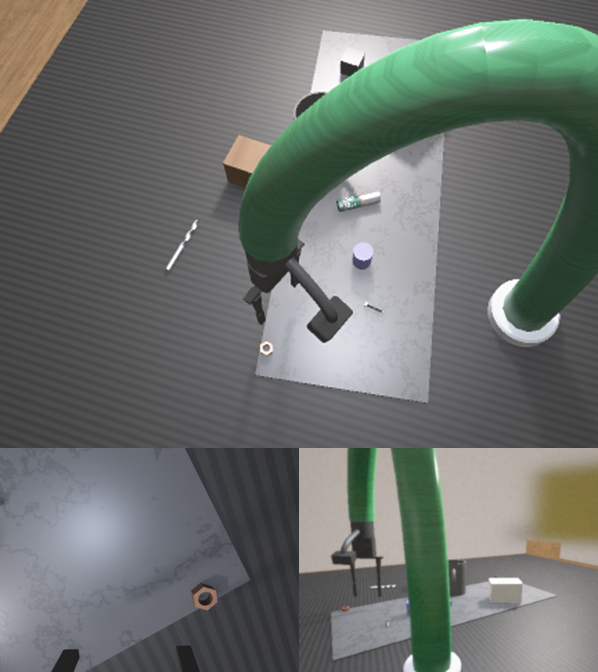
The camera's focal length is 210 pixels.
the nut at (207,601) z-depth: 15.6 cm.
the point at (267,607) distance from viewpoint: 16.7 cm.
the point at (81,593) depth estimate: 15.3 cm.
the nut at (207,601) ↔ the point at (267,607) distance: 5.2 cm.
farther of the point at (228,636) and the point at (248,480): The point at (228,636).
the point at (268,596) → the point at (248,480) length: 8.9 cm.
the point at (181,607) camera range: 16.0 cm.
